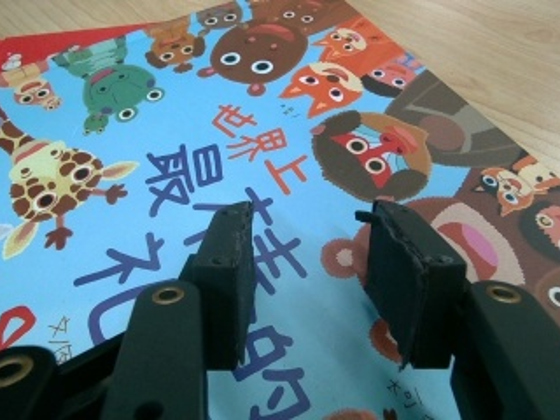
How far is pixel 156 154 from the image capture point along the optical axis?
0.141 m

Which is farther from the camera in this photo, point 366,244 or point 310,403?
point 366,244

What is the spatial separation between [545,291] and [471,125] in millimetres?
65

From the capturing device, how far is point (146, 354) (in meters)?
0.051

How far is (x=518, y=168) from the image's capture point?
0.423 feet

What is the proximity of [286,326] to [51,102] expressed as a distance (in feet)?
0.453

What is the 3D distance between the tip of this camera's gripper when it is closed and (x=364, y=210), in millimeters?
22

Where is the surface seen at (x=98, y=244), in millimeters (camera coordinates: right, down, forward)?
(-58, 11, 121)

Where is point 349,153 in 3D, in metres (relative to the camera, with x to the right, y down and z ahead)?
(0.025, -0.020, 0.137)

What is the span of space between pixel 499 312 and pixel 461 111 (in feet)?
0.352

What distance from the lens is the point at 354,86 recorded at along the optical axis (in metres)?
0.156

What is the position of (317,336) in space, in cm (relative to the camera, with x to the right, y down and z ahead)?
(1.0, 3.4, 10.2)

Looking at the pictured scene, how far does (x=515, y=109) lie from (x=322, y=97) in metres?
0.093

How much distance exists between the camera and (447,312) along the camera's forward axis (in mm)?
69

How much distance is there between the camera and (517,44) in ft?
0.658

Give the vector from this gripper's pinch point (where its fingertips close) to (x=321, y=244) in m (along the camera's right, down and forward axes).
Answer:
(0.003, 0.004, 0.005)

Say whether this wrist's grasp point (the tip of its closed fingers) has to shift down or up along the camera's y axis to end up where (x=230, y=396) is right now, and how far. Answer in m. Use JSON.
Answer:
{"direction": "down", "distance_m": 0.040}

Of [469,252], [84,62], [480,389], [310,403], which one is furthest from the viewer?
[84,62]

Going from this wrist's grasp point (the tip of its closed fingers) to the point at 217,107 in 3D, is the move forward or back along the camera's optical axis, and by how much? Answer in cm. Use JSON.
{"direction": "forward", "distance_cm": 4.1}

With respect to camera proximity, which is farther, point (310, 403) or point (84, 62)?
point (84, 62)

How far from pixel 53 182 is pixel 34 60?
0.101 m

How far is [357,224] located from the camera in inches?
4.72

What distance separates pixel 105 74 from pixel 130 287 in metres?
0.107

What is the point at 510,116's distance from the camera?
172 millimetres

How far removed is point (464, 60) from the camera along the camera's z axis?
0.640ft

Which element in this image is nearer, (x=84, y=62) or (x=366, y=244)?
(x=366, y=244)

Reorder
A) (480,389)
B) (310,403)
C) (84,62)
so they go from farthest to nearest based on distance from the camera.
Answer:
(84,62), (310,403), (480,389)
